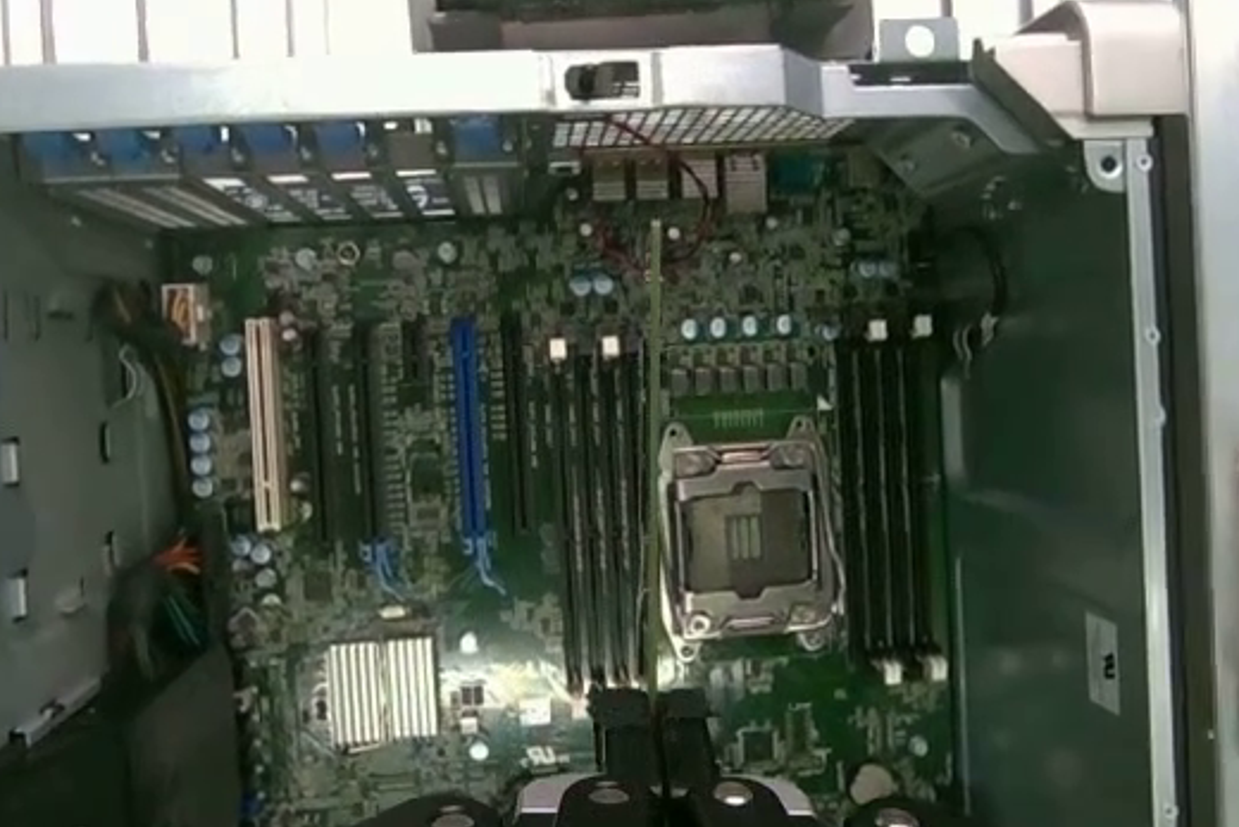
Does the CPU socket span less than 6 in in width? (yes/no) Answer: Yes.
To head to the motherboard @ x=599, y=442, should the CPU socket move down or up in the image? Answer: up
